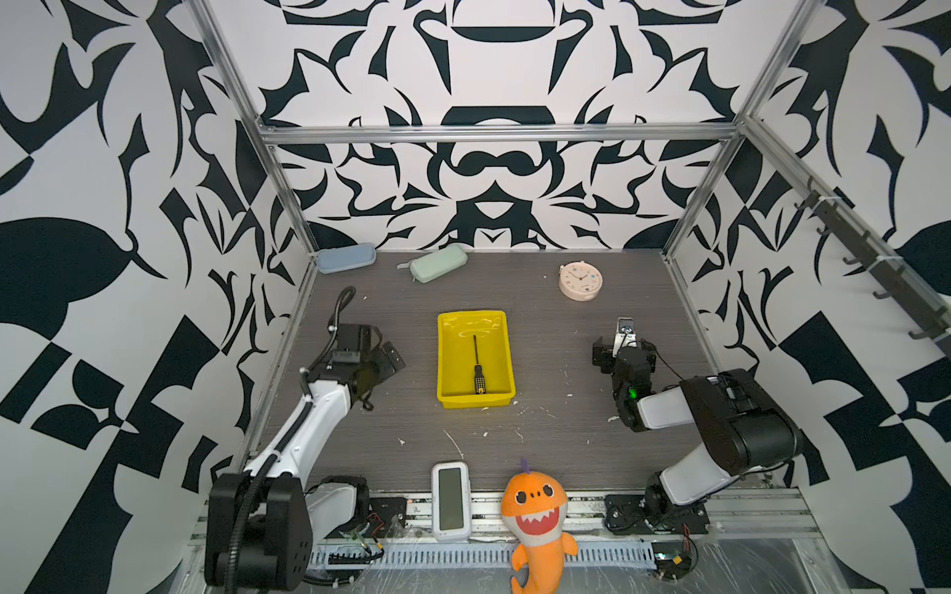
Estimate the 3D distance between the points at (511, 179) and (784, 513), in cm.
99.2
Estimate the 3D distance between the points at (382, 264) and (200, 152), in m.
0.543
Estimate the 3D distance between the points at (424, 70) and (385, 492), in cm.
92.9
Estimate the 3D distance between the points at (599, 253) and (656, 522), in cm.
78.9
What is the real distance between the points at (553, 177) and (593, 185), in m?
0.125
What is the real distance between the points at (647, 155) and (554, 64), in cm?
37.0
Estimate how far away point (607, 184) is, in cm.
109.8
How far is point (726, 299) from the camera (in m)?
1.005
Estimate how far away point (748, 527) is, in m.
0.738
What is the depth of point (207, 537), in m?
0.404
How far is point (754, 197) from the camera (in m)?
0.910
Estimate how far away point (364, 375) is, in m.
0.656
